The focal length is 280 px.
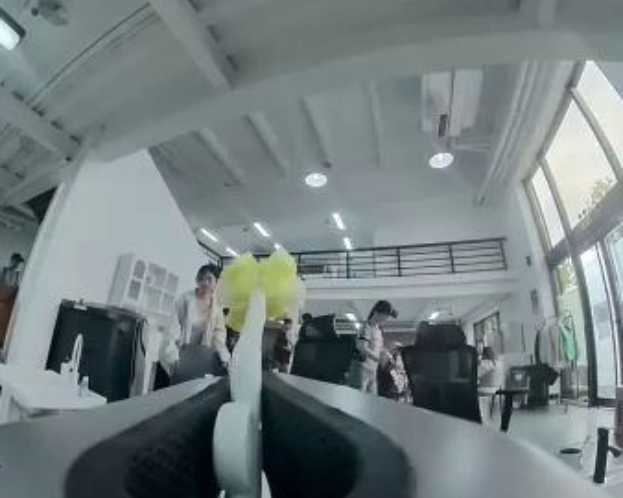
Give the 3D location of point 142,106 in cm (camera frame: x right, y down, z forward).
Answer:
(-127.8, -113.1, 175.4)

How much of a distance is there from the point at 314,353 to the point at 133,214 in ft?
10.107

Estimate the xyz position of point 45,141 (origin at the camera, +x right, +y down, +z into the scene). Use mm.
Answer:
(-2391, -999, 1716)

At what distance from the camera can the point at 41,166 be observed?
2.175m

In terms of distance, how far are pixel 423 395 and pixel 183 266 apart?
12.561ft

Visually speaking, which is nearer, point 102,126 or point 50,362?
point 50,362

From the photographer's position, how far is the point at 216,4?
3.823 feet

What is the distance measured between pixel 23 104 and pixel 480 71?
237.62 inches

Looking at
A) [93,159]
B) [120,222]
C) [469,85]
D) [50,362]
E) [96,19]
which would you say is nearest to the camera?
[96,19]

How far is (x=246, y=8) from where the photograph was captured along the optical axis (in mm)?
1213

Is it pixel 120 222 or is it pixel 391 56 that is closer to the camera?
pixel 391 56

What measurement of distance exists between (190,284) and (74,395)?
3330 millimetres

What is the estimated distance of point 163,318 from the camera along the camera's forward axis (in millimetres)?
3536

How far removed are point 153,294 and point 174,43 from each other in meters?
3.132

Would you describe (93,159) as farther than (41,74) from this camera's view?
Yes

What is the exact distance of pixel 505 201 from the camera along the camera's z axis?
5.992 meters

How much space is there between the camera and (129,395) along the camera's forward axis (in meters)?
1.726

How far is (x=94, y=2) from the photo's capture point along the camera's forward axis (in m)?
0.959

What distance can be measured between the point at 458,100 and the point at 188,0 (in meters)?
4.800

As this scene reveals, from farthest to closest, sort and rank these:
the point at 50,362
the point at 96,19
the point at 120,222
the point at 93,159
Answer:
the point at 120,222 > the point at 93,159 > the point at 50,362 > the point at 96,19

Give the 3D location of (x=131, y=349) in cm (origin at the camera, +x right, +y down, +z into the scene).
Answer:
(-135.9, 80.9, 180.9)

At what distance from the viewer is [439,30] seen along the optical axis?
1219 mm

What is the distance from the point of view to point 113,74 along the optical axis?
146.2 centimetres
